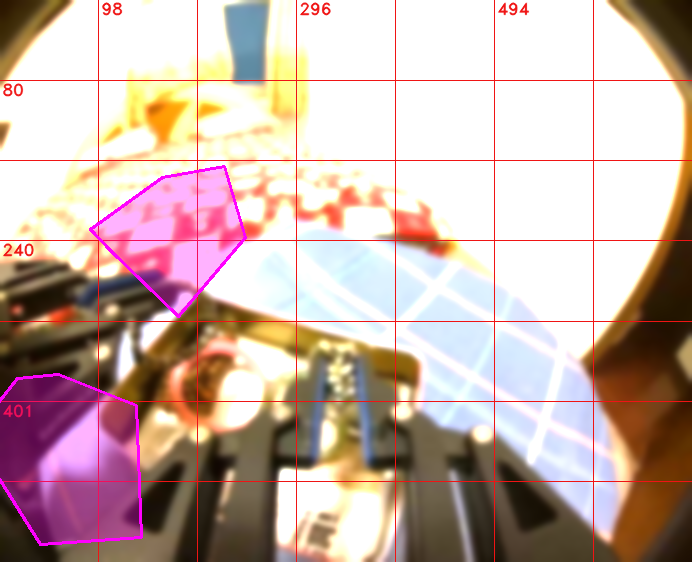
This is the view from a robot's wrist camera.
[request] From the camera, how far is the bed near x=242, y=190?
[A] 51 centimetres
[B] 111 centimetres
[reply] A
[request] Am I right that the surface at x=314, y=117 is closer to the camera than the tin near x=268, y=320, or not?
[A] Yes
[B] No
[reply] B
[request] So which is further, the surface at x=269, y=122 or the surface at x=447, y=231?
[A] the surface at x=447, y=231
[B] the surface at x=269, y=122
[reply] B
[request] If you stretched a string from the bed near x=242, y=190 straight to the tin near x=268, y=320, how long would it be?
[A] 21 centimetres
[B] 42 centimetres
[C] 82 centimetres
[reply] B
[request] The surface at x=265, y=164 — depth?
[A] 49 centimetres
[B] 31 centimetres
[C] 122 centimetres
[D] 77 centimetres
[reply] D
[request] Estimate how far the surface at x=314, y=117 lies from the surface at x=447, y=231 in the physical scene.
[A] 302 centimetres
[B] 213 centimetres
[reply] B
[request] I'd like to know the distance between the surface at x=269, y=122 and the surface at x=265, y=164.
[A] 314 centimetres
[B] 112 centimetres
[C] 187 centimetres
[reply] B
